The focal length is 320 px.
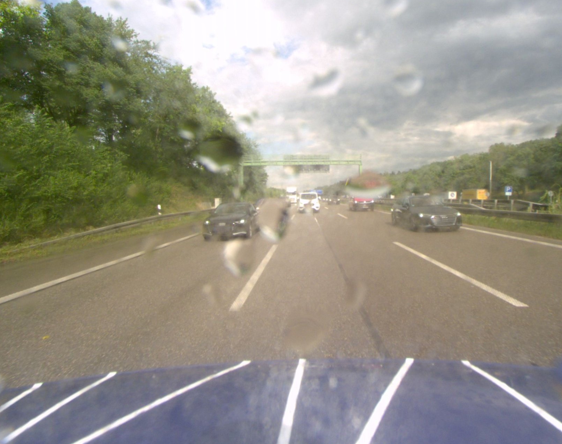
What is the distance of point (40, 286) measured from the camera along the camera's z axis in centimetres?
699

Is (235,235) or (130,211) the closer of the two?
(235,235)

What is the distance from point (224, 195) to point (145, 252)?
3586cm

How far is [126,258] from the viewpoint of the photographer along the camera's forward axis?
9738mm

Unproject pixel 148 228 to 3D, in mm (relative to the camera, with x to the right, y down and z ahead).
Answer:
(-6936, 323, 17339)

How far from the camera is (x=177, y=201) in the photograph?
3089 centimetres

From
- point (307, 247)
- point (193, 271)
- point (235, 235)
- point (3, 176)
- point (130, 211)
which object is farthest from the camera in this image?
point (130, 211)

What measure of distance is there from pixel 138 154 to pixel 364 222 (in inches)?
820

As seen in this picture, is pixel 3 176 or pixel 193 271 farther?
pixel 3 176

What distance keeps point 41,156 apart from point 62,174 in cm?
204

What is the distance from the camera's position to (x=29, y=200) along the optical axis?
13.7m

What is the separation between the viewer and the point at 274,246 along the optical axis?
10.9m

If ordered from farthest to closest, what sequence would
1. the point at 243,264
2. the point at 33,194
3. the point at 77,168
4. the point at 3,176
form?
the point at 77,168
the point at 33,194
the point at 3,176
the point at 243,264

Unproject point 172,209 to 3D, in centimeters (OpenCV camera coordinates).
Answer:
(-929, -119, 2811)

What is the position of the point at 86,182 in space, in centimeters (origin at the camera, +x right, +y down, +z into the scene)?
(-991, -207, 1688)

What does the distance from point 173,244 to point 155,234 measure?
5.66 m

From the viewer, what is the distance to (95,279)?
732cm

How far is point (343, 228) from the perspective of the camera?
15631mm

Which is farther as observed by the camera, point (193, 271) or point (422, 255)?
point (422, 255)

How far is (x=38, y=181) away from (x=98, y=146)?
25.3ft

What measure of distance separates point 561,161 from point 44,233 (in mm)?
82054

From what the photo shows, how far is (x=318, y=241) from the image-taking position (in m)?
11.4

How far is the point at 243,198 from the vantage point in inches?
2151
